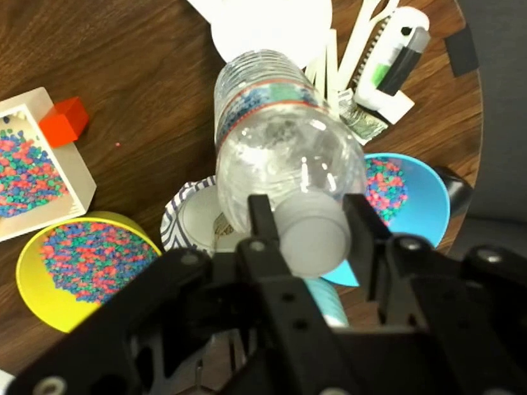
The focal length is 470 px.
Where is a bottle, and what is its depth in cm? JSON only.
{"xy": [290, 151], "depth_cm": 18.5}
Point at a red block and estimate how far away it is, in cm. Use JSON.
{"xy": [64, 123], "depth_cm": 46.4}
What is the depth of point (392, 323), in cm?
12.3
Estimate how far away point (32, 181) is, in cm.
54.9
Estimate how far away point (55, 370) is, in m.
0.084
